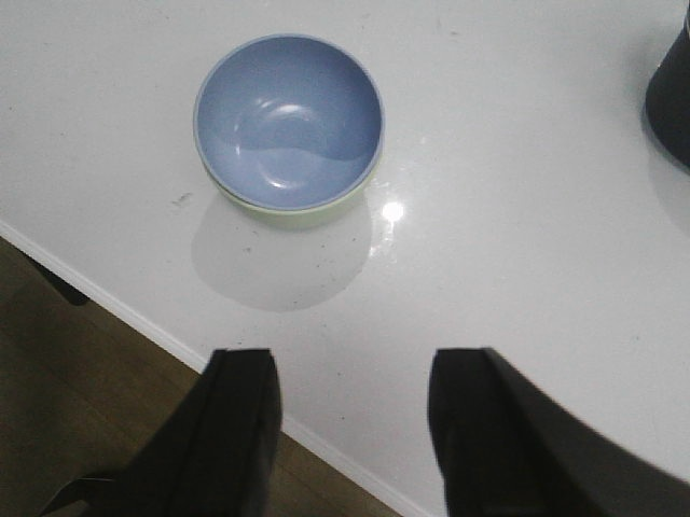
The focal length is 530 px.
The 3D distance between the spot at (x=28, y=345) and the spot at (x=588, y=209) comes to 1.14 meters.
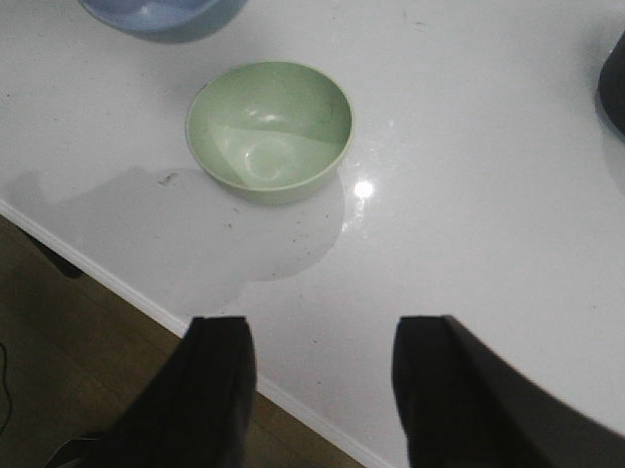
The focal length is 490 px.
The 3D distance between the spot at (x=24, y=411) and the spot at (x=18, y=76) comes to 0.84 meters.
